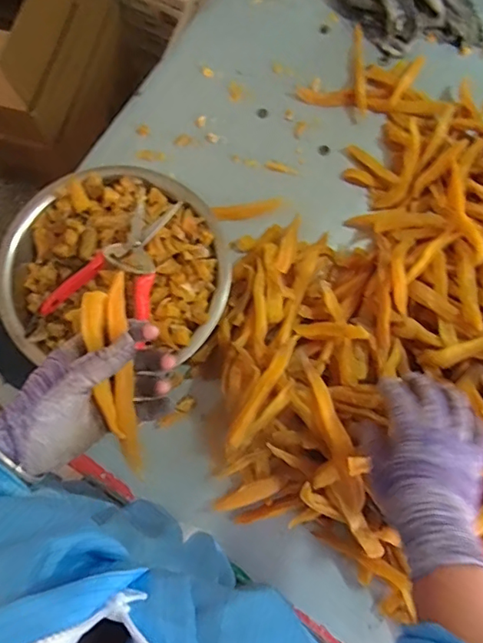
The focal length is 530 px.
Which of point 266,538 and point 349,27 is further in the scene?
point 349,27

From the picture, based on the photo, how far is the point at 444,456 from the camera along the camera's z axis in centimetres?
44.2

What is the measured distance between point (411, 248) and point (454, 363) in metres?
0.151

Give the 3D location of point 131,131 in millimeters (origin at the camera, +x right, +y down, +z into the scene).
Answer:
(-149, -258, 715)

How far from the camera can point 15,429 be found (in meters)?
0.410

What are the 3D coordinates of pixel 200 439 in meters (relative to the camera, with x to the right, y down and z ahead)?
(-0.050, 0.143, 0.647)

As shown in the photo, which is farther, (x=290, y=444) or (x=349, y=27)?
(x=349, y=27)

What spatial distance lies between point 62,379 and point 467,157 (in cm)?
54.6

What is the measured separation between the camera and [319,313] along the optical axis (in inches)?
25.43

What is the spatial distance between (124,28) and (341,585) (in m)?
1.500

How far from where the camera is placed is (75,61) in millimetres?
1206

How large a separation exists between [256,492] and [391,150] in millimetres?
479

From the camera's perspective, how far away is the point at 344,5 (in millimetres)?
753

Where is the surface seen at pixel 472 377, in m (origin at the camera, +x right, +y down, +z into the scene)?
(0.258, 0.063, 0.587)

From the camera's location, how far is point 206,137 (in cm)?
72.4

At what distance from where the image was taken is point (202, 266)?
614 mm

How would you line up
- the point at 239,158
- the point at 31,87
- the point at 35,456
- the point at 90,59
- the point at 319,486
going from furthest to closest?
the point at 90,59, the point at 31,87, the point at 239,158, the point at 319,486, the point at 35,456

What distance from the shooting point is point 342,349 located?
0.616 metres

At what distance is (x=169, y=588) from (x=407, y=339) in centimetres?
41.5

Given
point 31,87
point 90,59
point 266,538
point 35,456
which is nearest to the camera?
point 35,456

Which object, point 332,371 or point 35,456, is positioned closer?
point 35,456

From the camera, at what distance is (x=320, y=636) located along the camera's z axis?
2.028 ft

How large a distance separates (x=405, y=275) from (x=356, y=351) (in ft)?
0.344
